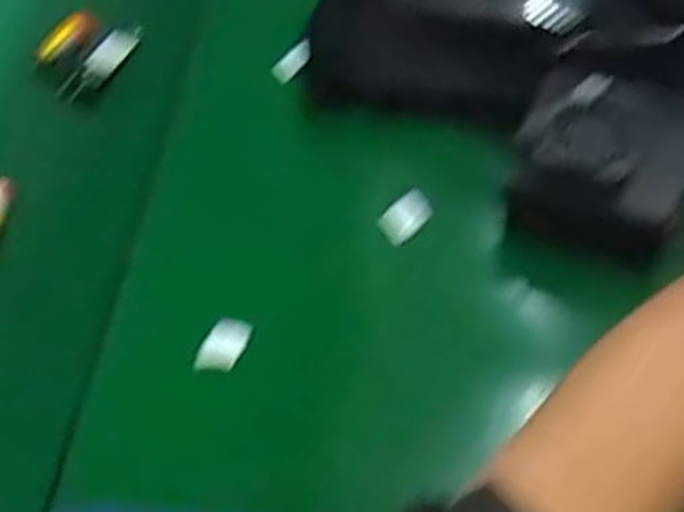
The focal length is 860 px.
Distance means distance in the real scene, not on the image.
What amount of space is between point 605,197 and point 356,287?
150 millimetres

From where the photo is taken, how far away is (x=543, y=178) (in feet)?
1.285

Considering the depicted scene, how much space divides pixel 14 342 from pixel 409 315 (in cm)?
46.4

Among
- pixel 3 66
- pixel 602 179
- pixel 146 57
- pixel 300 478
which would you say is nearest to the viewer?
pixel 602 179

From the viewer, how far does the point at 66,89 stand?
52.1 centimetres

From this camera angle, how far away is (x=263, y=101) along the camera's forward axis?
1.562ft

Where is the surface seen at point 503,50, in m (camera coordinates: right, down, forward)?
(0.083, -0.106, 0.443)

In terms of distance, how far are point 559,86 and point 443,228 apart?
95 mm

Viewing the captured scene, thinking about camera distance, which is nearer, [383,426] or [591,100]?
[591,100]

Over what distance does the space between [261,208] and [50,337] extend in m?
0.397

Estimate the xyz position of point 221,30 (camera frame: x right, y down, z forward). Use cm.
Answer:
(-8.1, -15.3, 58.4)

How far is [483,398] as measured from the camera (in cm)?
45.2

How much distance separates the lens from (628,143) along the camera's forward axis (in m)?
0.397

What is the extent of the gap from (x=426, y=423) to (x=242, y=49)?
28.1cm

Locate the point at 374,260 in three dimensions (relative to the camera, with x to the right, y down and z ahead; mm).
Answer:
(18, 3, 472)

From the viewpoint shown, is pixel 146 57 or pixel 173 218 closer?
pixel 173 218

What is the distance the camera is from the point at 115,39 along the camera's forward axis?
53.6cm

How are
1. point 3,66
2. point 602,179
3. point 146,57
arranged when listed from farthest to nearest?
1. point 3,66
2. point 146,57
3. point 602,179

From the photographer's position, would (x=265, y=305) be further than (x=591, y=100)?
Yes

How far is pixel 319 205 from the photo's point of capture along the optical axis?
0.477 meters

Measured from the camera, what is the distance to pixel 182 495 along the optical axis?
1.510ft

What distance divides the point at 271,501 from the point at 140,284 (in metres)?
0.139

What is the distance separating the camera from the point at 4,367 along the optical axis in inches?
30.41
